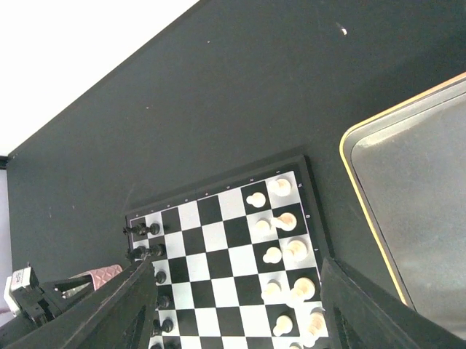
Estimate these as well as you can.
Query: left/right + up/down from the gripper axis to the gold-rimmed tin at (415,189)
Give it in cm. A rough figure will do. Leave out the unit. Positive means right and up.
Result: 16, -5
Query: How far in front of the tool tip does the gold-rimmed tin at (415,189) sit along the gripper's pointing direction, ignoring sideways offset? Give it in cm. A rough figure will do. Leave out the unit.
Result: 15
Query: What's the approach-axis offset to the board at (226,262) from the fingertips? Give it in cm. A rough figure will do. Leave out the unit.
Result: 18
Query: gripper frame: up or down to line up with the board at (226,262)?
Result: down
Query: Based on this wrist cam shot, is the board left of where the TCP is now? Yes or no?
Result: yes
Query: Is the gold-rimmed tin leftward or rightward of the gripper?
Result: right
